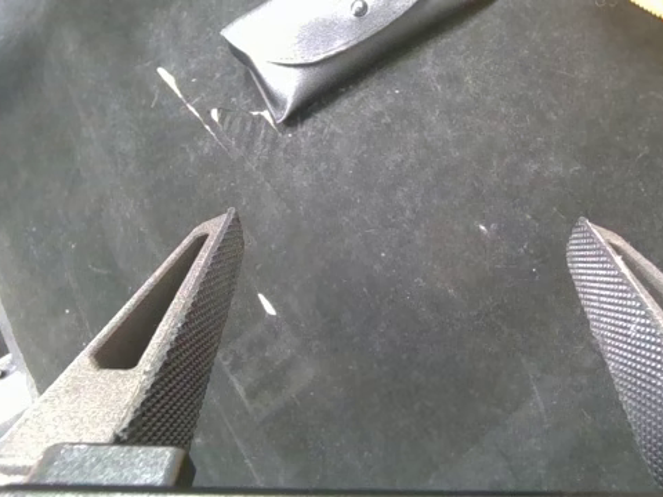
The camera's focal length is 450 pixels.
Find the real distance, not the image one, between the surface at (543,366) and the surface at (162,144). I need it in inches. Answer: 11.9 inches
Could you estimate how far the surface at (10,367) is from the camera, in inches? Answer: 16.9 inches
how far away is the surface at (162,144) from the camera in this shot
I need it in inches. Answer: 13.8 inches
